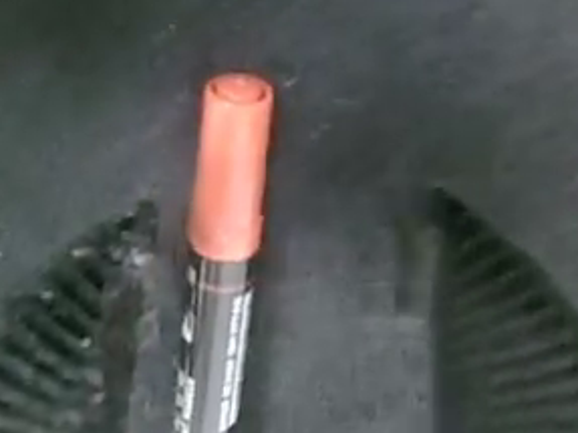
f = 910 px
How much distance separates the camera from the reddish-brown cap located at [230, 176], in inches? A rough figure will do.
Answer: 5 inches
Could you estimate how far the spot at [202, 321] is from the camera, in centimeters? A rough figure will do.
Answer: 14 centimeters
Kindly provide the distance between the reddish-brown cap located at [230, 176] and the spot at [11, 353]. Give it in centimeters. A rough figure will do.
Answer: 4 centimeters
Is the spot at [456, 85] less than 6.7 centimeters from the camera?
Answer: No
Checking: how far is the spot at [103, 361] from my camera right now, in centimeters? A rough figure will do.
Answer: 10 centimeters
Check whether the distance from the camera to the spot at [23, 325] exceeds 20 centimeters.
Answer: No
